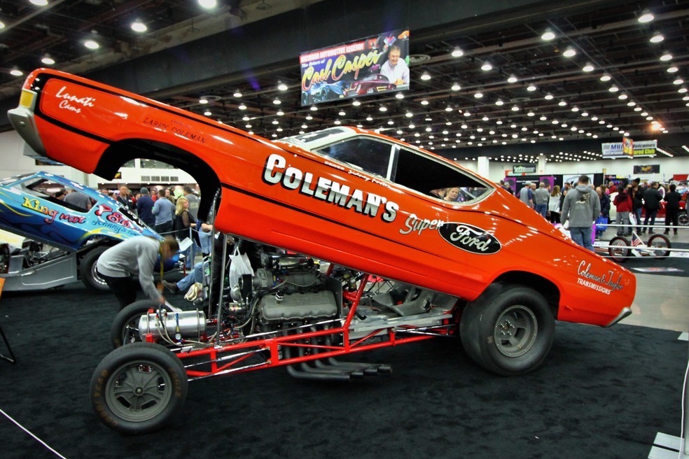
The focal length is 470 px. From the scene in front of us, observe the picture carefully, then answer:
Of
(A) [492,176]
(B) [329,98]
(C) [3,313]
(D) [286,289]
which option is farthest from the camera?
(A) [492,176]

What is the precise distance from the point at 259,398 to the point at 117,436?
1.07 metres

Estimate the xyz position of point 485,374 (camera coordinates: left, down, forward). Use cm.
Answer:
(-131, 135, 428)

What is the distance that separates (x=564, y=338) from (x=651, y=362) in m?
0.94

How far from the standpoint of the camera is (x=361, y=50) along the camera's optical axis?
812 centimetres

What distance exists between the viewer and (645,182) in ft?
67.5

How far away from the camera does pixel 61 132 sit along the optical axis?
301 centimetres

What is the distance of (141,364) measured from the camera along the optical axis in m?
3.22

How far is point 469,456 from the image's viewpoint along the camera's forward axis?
2.93 m

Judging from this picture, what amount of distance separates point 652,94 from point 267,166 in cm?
2295

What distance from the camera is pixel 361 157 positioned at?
149 inches

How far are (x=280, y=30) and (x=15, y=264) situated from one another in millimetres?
6804

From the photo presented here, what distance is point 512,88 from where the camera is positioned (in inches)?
760

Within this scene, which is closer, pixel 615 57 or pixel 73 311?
pixel 73 311

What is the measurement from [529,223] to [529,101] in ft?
65.3

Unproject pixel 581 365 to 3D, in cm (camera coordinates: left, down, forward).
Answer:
(-228, 131, 446)

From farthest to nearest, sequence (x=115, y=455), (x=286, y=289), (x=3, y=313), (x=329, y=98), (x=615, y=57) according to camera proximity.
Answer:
(x=615, y=57) → (x=329, y=98) → (x=3, y=313) → (x=286, y=289) → (x=115, y=455)

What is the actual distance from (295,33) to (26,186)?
582 centimetres

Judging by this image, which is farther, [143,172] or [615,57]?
[143,172]

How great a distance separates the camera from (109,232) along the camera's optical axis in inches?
321

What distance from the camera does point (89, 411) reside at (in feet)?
11.7

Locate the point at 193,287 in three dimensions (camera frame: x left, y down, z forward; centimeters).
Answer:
(155, 60, 476)

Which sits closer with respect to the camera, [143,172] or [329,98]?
[329,98]
